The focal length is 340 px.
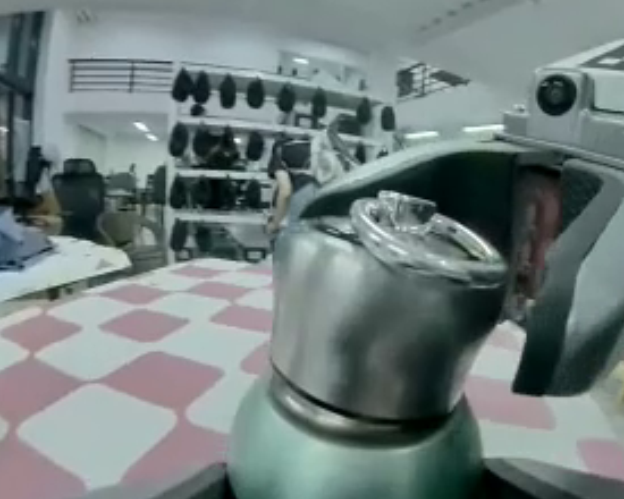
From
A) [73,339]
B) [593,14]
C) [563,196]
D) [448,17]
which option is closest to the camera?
[563,196]

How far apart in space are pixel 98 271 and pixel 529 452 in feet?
4.35

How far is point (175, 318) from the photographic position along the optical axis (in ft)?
1.18

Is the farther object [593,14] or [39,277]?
[593,14]

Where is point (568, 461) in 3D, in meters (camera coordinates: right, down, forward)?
(0.163, 0.133, 0.157)

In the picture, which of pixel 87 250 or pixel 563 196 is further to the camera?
pixel 87 250

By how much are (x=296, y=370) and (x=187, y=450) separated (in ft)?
0.52

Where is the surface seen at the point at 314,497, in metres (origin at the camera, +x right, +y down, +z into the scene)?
(-0.001, 0.049, 0.057)

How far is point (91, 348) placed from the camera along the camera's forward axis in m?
0.28

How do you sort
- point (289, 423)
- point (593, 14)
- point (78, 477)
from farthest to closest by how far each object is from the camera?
point (593, 14) → point (78, 477) → point (289, 423)

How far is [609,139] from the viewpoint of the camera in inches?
3.95

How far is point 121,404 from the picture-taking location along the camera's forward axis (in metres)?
0.21

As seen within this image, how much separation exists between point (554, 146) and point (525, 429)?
0.19 meters

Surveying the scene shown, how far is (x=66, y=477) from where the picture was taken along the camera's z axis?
13.9cm

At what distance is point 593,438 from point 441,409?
0.23m

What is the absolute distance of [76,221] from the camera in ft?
8.56

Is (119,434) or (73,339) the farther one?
(73,339)

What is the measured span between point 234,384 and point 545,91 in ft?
0.86

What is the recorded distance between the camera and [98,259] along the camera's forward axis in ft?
3.89

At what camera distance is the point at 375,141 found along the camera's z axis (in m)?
3.23

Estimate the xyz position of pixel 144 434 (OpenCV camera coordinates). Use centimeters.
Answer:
(-10.5, 10.9, 18.1)

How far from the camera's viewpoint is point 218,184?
283.2cm

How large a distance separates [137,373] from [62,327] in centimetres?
13.6
